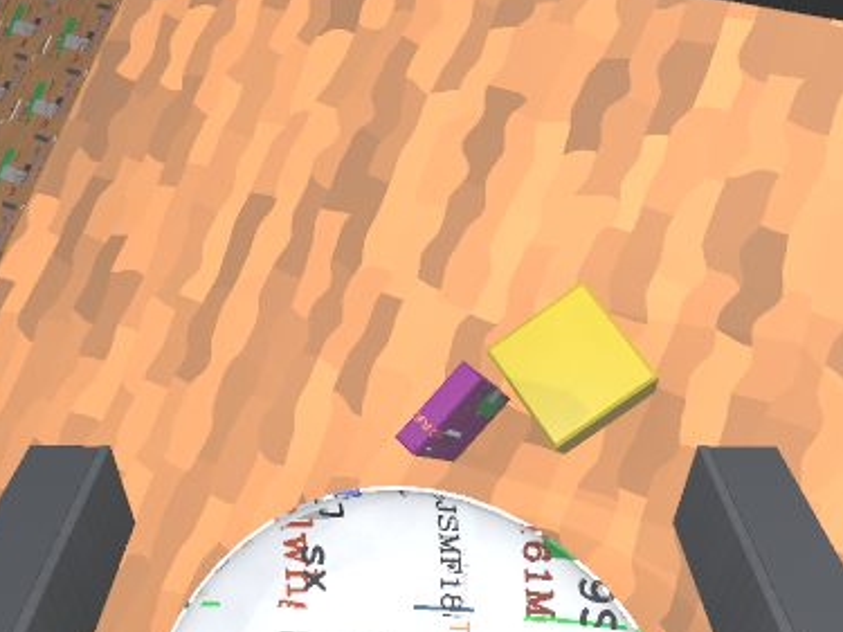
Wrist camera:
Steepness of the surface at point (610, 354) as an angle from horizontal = 0°
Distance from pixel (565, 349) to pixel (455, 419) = 4.9 cm
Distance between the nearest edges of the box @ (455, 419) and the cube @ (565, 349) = 0.5 cm
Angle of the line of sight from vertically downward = 20°
